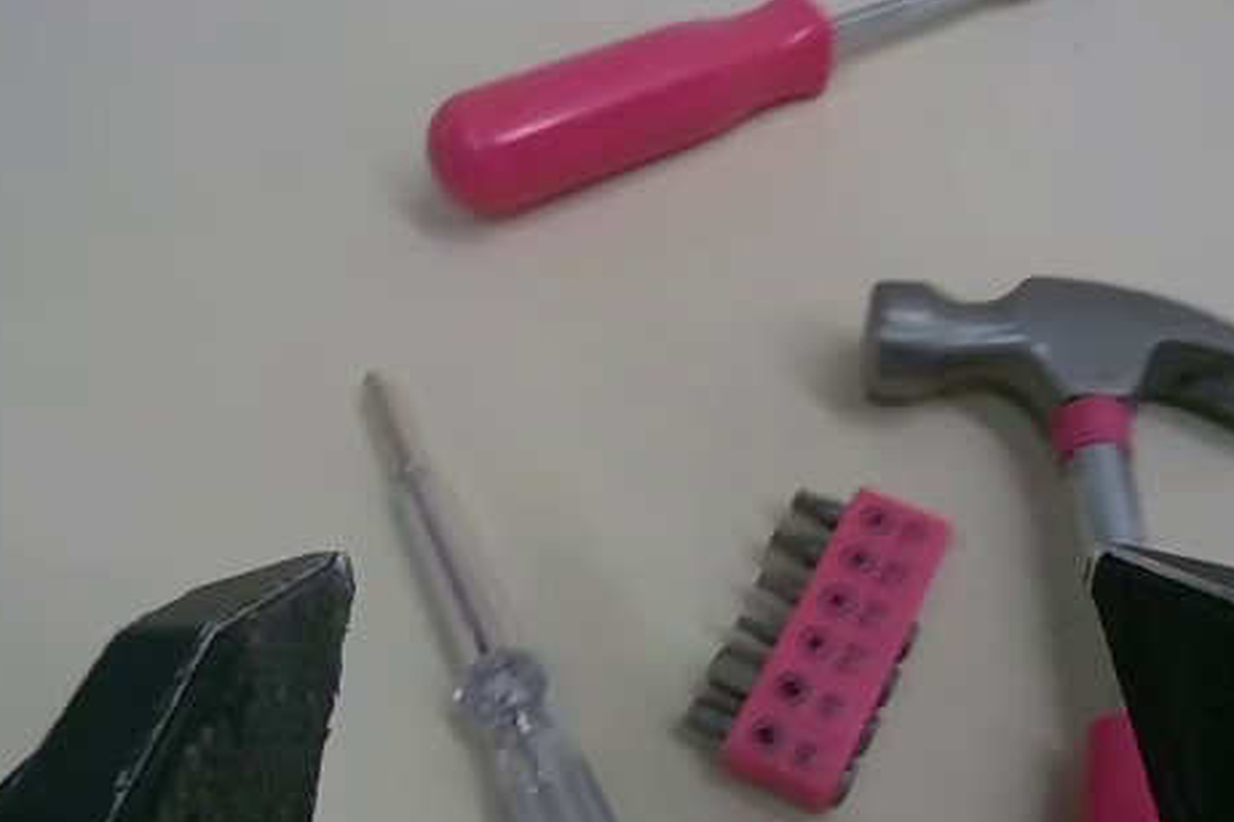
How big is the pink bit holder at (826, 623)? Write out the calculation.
True span ≈ 5.0 cm
Edge pixels: (752, 786), (884, 496)
Span in pixels = √((884 - 752)² + (786 - 496)²) = 319 px
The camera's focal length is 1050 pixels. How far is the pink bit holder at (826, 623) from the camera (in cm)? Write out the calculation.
Distance = focal length × true span / span in pixels = 1050 × 5.0 / 319 = 16.5 cm
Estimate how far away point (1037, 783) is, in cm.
15.4
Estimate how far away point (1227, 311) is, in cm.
20.5
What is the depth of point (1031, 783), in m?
0.154
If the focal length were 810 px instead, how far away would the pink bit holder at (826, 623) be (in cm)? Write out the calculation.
Distance = focal length × true span / span in pixels = 810 × 5.0 / 319 = 12.7 cm
